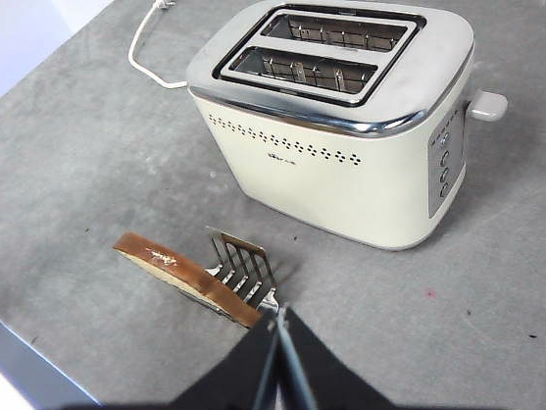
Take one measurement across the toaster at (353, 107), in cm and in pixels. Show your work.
True size ≈ 27.7 cm
Opposite edges: (201, 48), (465, 151)
Size in the image = √((465 - 201)² + (151 - 48)²) = 283 px
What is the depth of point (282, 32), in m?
0.438
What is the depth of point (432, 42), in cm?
35.4
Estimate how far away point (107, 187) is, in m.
0.660
